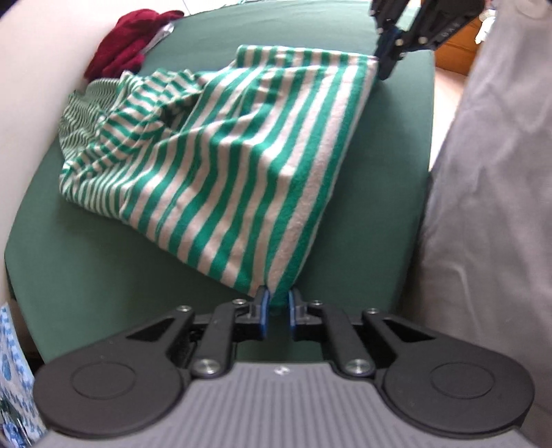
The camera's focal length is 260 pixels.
The distance between the lens and the green bench near <103, 275> is 9 in.
The picture puts point <155, 158> at a depth of 8 in.
Straight-line distance, the red garment near <127, 45> to the green bench near <103, 275>: 21 in.
Of the red garment near <127, 45> and the striped shirt near <220, 165>, the more remote from the camera is the red garment.
Between point <280, 89> and point <240, 248>, the greater distance from the camera belongs to point <280, 89>.
The scene depth at point <389, 230> is 6 in.
